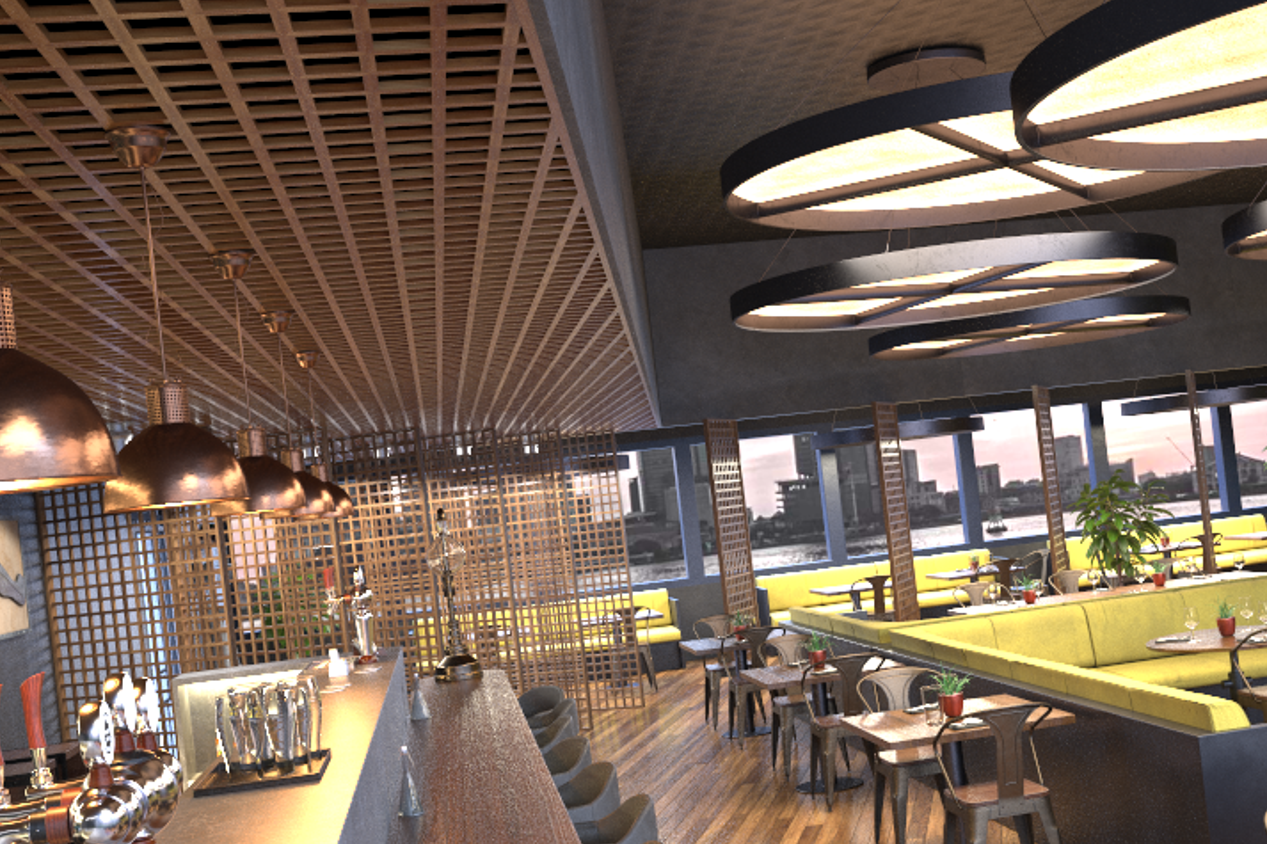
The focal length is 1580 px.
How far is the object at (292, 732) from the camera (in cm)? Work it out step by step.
Endpoints: (281, 681), (290, 773)
Real size ~ 21.3 cm
Apparent size = sqrt((290 - 281)**2 + (773 - 681)**2) = 92 px
Distance = focal length * real size / apparent size = 1580 * 21.3 / 92 = 365.8 cm
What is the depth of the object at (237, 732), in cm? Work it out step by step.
Endpoints: (229, 688), (234, 776)
Real size ~ 20.2 cm
Apparent size = sqrt((234 - 229)**2 + (776 - 688)**2) = 88 px
Distance = focal length * real size / apparent size = 1580 * 20.2 / 88 = 362.7 cm
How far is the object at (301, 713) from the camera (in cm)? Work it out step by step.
Endpoints: (300, 672), (300, 762)
Real size ~ 22.2 cm
Apparent size = 762 - 672 = 90 px
Distance = focal length * real size / apparent size = 1580 * 22.2 / 90 = 389.7 cm
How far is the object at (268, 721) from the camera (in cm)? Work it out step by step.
Endpoints: (267, 683), (274, 769)
Real size ~ 20.3 cm
Apparent size = sqrt((274 - 267)**2 + (769 - 683)**2) = 86 px
Distance = focal length * real size / apparent size = 1580 * 20.3 / 86 = 373.0 cm
